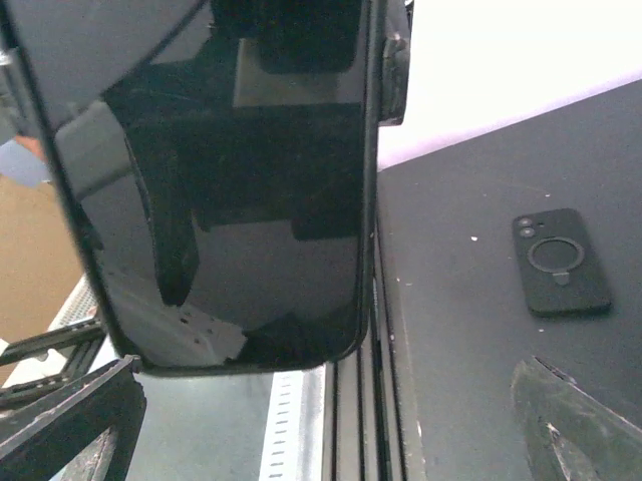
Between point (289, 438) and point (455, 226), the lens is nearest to point (289, 438).
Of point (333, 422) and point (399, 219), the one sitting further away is point (399, 219).
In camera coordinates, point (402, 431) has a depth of 38.1 cm.
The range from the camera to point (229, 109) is 8.9 cm.
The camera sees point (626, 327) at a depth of 36.1 cm.
